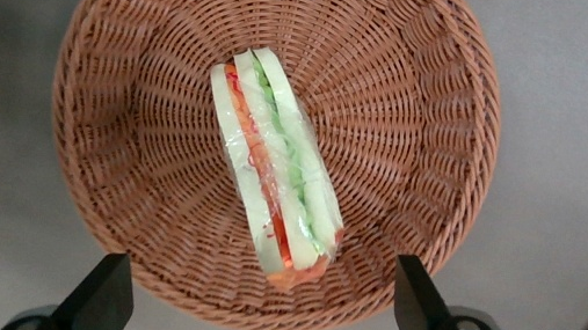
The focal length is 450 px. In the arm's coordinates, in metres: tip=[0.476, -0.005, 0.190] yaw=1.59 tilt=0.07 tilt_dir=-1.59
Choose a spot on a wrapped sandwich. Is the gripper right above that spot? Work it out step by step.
Wrapped sandwich: pixel (274, 165)
Going straight down, the gripper lands at: (288, 188)
Gap right in the picture ≈ -0.010 m
Gap up in the picture ≈ 0.010 m
Picture right, in the arm's axes = (cos(yaw), sin(yaw)) = (cos(1.59), sin(1.59)) = (-0.019, 1.000)
Picture up, in the arm's axes = (-sin(yaw), cos(yaw)) = (-1.000, -0.019)
Move = gap right × picture right + gap up × picture up = -0.010 × (-0.019, 1.000) + 0.010 × (-1.000, -0.019) = (-0.010, -0.010) m
Goal = tip + move = (0.476, -0.005) + (-0.010, -0.010) = (0.466, -0.015) m
Distance to move = √((-0.010)² + (-0.010)²) = 0.014 m
Lined up (within 0.02 m)? 0.014 < 0.02, so yes
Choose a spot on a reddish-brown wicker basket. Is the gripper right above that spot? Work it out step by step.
Reddish-brown wicker basket: pixel (390, 8)
Going straight down, the gripper lands at: (288, 188)
Gap right in the picture ≈ 0.063 m
Gap up in the picture ≈ 0.102 m
Picture right, in the arm's axes = (cos(yaw), sin(yaw)) = (cos(1.59), sin(1.59)) = (-0.019, 1.000)
Picture up, in the arm's axes = (-sin(yaw), cos(yaw)) = (-1.000, -0.019)
Move = gap right × picture right + gap up × picture up = 0.063 × (-0.019, 1.000) + 0.102 × (-1.000, -0.019) = (-0.103, 0.061) m
Goal = tip + move = (0.476, -0.005) + (-0.103, 0.061) = (0.373, 0.056) m
Distance to move = √((-0.103)² + 0.061²) = 0.120 m
Lined up (within 0.02 m)? 0.120 ≥ 0.02, so no
